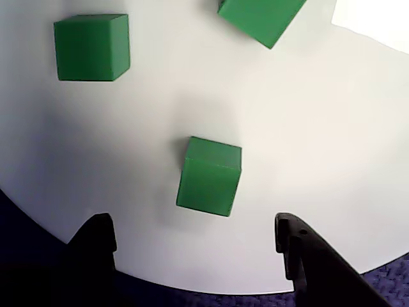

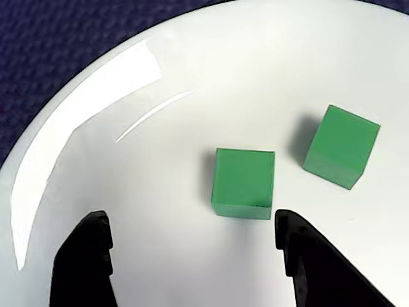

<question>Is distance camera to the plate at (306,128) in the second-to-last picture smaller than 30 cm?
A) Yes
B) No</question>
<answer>A</answer>
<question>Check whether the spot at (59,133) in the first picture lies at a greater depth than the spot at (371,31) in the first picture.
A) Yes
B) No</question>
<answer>A</answer>
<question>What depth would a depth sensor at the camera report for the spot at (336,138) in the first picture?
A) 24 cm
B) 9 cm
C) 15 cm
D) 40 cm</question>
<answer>C</answer>
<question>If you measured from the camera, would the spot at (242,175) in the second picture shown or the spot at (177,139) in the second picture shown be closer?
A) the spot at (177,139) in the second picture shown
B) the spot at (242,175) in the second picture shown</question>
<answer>B</answer>
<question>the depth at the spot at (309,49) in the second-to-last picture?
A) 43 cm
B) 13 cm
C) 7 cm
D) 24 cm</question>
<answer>B</answer>
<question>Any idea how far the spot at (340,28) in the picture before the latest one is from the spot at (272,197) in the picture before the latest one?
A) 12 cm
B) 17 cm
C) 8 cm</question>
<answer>C</answer>
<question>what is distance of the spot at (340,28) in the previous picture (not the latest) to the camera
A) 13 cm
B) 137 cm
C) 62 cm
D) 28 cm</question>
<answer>A</answer>
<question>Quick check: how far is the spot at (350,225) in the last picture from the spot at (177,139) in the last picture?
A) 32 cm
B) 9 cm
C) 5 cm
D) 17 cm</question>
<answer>B</answer>
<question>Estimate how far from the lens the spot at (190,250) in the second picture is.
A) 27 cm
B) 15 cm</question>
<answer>B</answer>
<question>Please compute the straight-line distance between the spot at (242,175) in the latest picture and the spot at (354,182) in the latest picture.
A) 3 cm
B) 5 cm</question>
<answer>B</answer>
